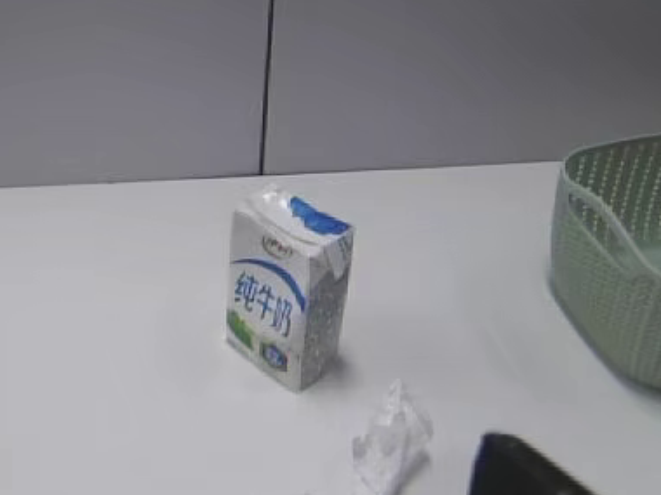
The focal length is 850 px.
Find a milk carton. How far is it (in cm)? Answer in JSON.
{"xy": [289, 250], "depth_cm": 46.0}
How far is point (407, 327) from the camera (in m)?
0.552
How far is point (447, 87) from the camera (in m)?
0.668
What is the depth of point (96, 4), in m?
0.592
